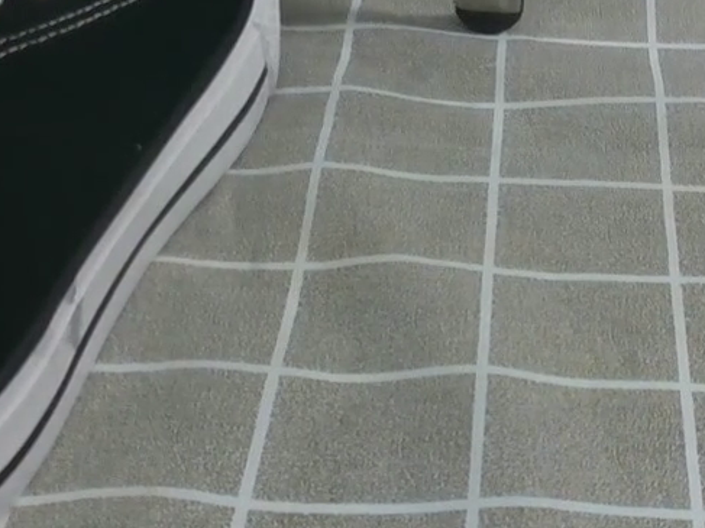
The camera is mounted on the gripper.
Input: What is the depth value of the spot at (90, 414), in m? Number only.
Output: 0.322
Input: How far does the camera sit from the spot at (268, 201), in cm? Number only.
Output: 38.3
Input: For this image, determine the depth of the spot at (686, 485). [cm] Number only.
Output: 28.4
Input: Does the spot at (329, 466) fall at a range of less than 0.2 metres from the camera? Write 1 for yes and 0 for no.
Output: 0
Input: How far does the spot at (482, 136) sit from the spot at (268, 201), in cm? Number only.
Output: 6.8
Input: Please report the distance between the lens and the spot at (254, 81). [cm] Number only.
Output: 39.9
